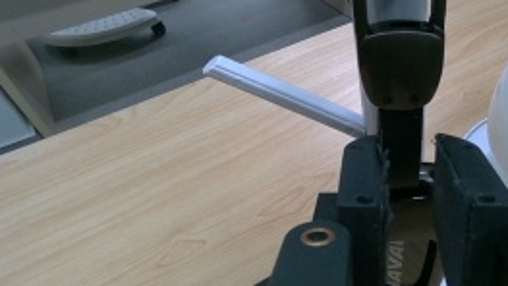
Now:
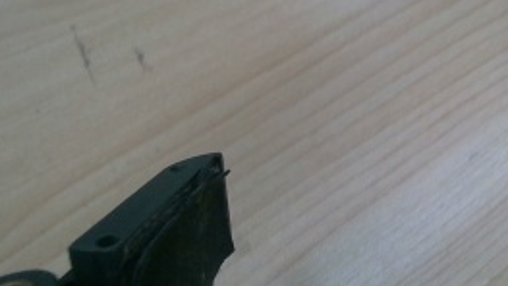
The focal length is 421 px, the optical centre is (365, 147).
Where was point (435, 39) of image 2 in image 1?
out of view
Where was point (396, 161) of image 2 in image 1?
out of view
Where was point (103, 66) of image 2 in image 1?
out of view
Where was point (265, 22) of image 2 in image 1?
out of view
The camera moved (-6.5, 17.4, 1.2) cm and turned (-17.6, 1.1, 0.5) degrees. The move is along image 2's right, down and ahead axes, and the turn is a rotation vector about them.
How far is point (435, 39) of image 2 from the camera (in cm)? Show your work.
In image 1: out of view, so can't triangulate
Depth ≈ 17.8 cm
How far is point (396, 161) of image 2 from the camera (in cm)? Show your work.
In image 1: out of view, so can't triangulate
Depth ≈ 15.1 cm
